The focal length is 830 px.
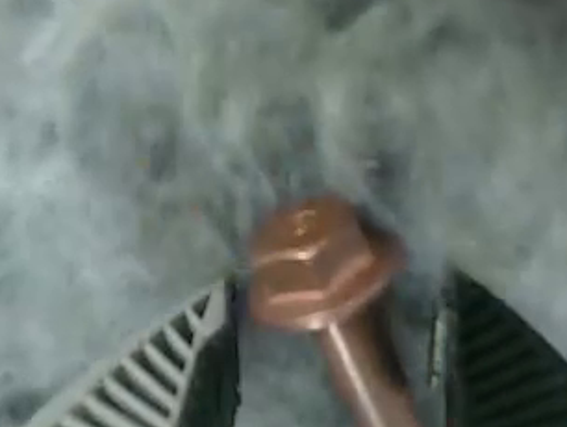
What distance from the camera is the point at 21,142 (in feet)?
0.366

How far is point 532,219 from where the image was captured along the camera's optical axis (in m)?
0.119

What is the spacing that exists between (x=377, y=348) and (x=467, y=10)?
0.047 metres

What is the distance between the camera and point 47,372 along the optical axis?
11.9 cm

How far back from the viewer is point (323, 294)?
10.7 centimetres

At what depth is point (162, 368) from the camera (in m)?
0.105

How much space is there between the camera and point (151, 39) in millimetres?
110

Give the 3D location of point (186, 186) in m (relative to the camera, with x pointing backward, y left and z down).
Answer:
(-0.115, 0.013, -0.004)

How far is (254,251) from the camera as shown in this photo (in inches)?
4.47

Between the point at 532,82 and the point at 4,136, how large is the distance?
71mm

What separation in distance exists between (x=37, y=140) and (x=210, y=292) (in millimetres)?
30

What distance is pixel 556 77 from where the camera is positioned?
0.114 metres

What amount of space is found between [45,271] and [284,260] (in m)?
0.033

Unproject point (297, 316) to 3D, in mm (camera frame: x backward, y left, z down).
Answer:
(-109, -2, 13)

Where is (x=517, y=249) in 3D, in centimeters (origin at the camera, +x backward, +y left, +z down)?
(-12.0, -3.4, 0.5)

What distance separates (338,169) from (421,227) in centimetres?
1.5

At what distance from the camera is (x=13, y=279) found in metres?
0.116
